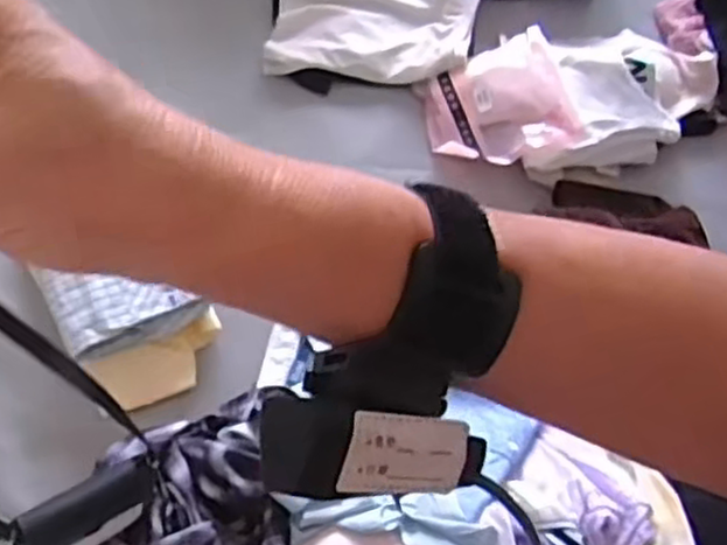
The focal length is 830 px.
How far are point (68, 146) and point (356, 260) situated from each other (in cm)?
7.9

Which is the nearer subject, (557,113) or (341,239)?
(341,239)

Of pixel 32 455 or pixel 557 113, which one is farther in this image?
pixel 557 113

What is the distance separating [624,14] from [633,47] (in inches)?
4.17

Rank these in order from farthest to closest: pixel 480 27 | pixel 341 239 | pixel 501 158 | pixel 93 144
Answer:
1. pixel 480 27
2. pixel 501 158
3. pixel 341 239
4. pixel 93 144

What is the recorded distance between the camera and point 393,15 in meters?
1.11

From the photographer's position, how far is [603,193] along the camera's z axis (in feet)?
3.44

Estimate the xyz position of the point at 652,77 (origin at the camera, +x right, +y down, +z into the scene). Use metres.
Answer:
(0.360, -0.243, 1.055)

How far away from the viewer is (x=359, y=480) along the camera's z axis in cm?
24.7

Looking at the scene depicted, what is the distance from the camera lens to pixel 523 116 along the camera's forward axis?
39.90 inches

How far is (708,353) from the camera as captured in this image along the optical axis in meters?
0.26

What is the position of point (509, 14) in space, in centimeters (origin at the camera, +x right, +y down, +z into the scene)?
(19.9, -35.3, 115.2)

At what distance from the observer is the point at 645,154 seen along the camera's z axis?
1071 mm

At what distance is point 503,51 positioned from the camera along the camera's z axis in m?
1.06

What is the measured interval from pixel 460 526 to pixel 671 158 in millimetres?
577

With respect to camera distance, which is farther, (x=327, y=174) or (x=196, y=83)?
(x=196, y=83)

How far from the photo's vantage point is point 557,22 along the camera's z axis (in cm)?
116.9

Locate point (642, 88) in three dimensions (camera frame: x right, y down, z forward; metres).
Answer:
(0.346, -0.229, 1.053)

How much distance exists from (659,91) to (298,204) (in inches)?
37.69

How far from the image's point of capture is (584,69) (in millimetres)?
1055

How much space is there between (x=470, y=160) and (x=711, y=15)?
0.41 m

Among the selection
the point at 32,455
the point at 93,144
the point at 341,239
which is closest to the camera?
the point at 93,144

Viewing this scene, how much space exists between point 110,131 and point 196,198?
0.03m
